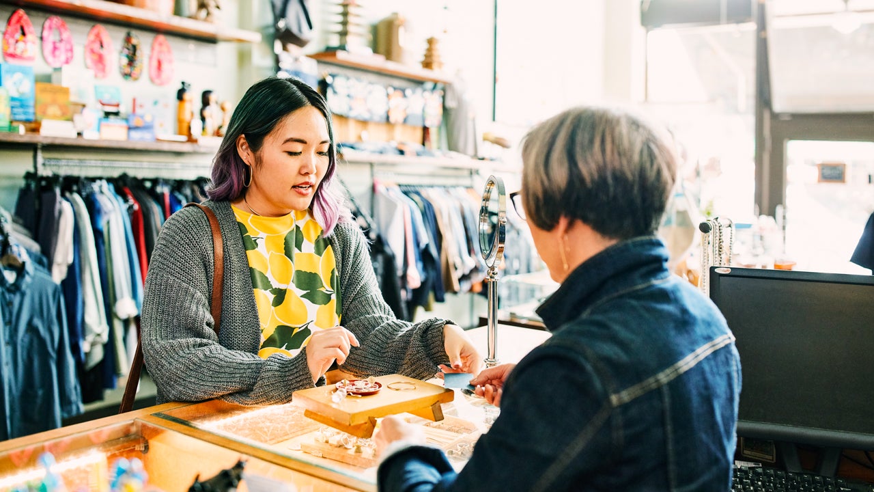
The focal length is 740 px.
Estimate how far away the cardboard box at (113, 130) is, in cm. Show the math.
Endpoints: (99, 128), (128, 128)
Actual size ≈ 14.2 cm
Size in pixels = 128 − 99 = 29 px
Depth = focal length × actual size / size in pixels = 740 × 14.2 / 29 = 362.3 cm
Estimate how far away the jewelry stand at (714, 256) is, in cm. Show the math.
Endpoints: (709, 219), (708, 295)
Actual size ≈ 19.6 cm
Size in pixels = √((709 − 708)² + (295 − 219)²) = 76 px
Depth = focal length × actual size / size in pixels = 740 × 19.6 / 76 = 190.8 cm
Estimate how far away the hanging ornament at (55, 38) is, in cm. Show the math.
Endpoints: (55, 15), (57, 67)
Actual size ≈ 25.2 cm
Size in pixels = √((57 − 55)² + (67 − 15)²) = 52 px
Depth = focal length × actual size / size in pixels = 740 × 25.2 / 52 = 358.6 cm
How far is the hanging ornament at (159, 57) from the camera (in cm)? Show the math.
Endpoints: (161, 34), (161, 86)
Actual size ≈ 28.1 cm
Size in pixels = 86 − 34 = 52 px
Depth = focal length × actual size / size in pixels = 740 × 28.1 / 52 = 399.9 cm
